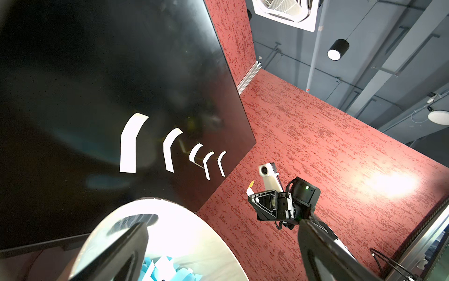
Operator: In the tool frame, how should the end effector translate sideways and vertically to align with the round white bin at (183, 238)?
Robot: Move the gripper 7.6 centimetres left and 20.7 centimetres down.
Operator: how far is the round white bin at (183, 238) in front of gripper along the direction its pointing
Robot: Estimated 12.7 centimetres.
